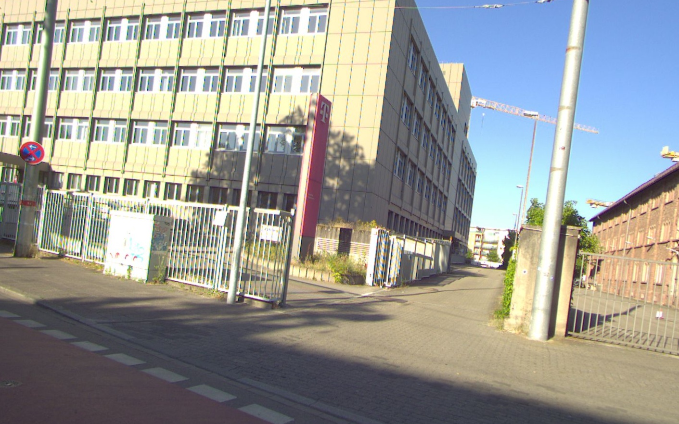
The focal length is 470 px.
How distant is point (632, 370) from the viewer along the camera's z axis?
7871 millimetres

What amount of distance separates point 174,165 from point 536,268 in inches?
1451

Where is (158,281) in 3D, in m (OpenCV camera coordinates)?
(-4.21, 1.56, 10.98)

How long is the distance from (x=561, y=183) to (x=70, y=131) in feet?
159

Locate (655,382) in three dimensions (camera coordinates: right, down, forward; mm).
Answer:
(4976, 2581, 7287)

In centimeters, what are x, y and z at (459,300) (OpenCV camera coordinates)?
(418, 295, 1628)

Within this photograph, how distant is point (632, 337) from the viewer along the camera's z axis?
12723 millimetres

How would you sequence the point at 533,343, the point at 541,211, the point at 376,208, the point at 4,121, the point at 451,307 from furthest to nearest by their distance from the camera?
the point at 4,121 → the point at 376,208 → the point at 451,307 → the point at 541,211 → the point at 533,343

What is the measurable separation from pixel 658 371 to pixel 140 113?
44.2 meters

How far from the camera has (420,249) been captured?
72.7 ft

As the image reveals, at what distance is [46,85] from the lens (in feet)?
43.2

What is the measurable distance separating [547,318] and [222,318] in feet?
21.8

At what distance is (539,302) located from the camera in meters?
9.90

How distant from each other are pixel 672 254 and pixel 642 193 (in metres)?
15.4

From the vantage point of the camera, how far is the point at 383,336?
8.24 meters

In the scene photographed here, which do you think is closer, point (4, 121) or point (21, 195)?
point (21, 195)

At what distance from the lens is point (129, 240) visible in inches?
442

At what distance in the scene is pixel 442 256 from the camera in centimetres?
2927

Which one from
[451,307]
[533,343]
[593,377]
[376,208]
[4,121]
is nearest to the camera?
[593,377]

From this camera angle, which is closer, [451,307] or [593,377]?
[593,377]

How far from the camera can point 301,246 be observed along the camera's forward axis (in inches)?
679

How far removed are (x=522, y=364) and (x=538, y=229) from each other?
414 cm

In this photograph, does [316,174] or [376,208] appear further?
[376,208]
